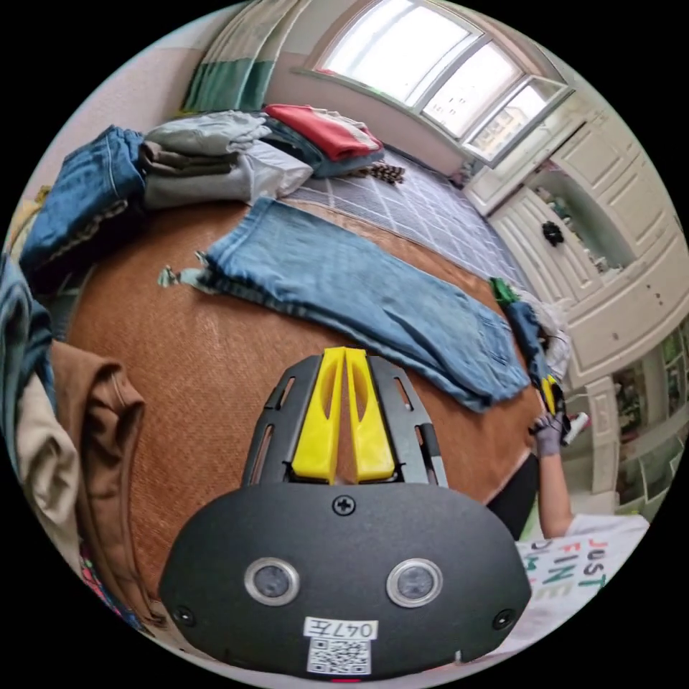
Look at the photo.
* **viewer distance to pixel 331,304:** 16.6 in.
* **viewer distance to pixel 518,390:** 28.4 in.
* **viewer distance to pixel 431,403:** 18.6 in.
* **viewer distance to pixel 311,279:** 17.1 in.
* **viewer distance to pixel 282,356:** 13.9 in.
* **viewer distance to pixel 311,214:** 20.3 in.
